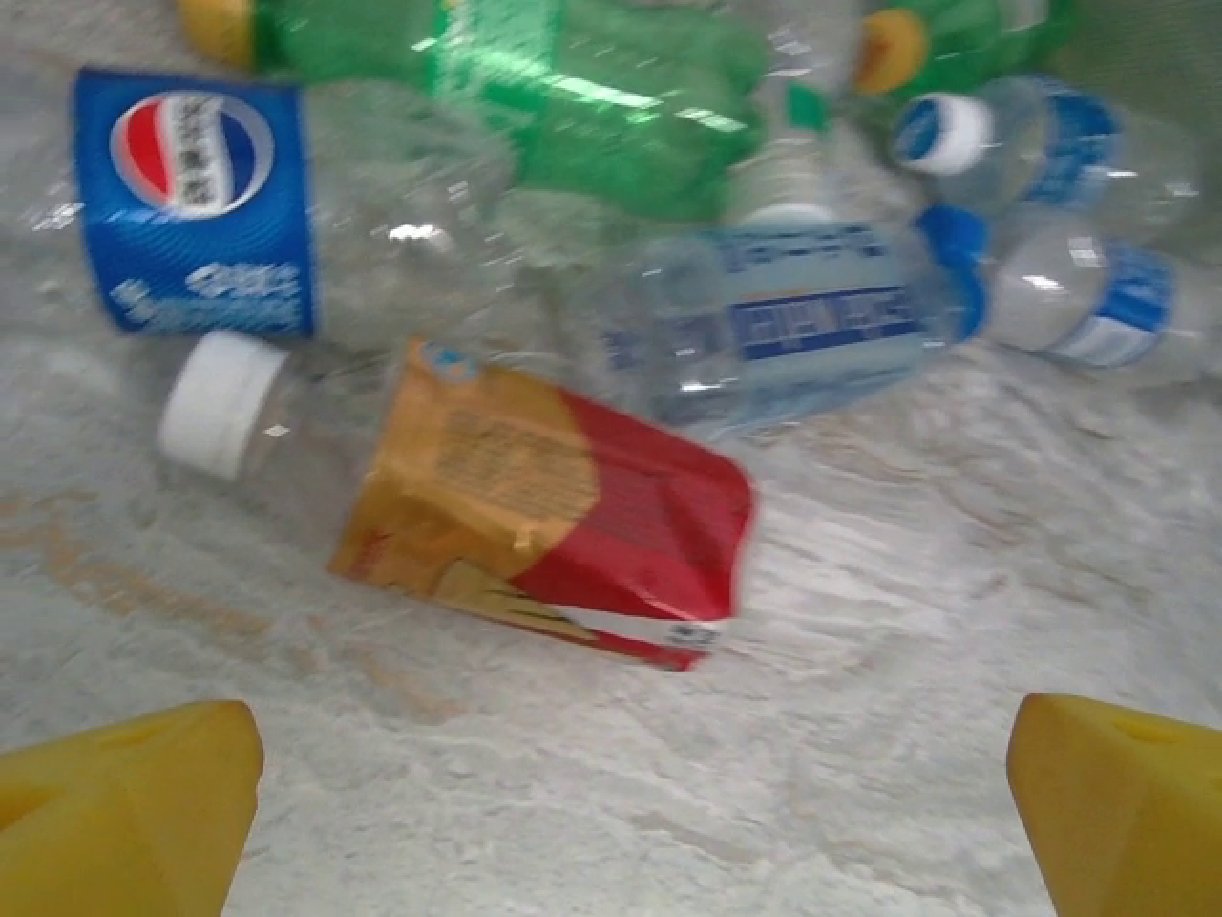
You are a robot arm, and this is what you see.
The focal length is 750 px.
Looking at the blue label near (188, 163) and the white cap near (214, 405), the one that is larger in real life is the blue label.
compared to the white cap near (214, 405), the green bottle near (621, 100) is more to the right in this shot.
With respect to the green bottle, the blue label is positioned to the left in the frame.
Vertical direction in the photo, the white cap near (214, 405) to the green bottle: up.
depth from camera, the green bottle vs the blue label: farther
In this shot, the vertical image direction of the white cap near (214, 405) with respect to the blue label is down.
